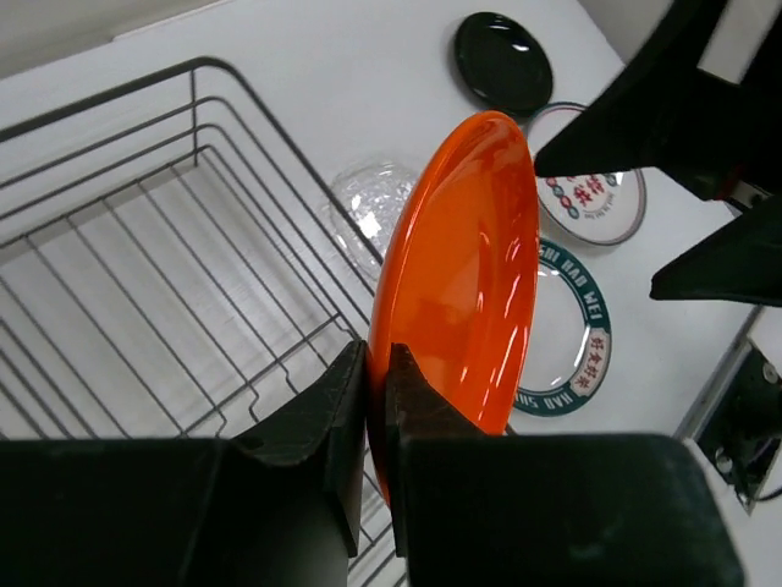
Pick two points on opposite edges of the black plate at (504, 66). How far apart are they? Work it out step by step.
Physical span ~ 14.4 cm
Opposite edges: (459, 25), (545, 102)
Span in pixels = sqrt((545 - 459)**2 + (102 - 25)**2) = 115 px
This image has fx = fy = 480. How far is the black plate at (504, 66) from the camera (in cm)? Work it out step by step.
Depth = focal length * physical span / span in pixels = 480 * 14.4 / 115 = 60.1 cm
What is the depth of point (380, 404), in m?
0.12
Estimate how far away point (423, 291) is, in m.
0.16
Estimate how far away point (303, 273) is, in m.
0.45
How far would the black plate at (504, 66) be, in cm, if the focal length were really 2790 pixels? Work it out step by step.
Depth = focal length * physical span / span in pixels = 2790 * 14.4 / 115 = 349.4 cm
